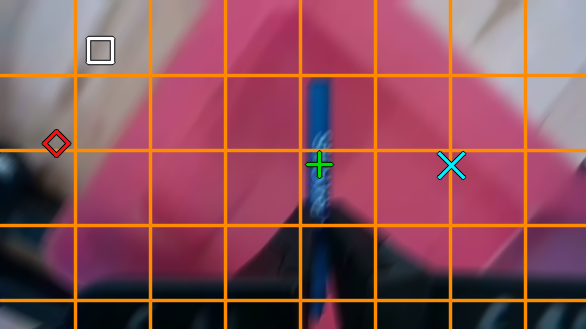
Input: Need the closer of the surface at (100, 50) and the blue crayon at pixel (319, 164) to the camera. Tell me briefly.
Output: The blue crayon at pixel (319, 164) is nearer.
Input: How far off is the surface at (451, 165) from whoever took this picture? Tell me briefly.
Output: I'd estimate 20.7 cm.
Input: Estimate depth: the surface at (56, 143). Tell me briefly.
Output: Maybe 18.2 cm.
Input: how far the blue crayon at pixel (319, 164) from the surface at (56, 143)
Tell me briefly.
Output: It's about 17.9 cm.
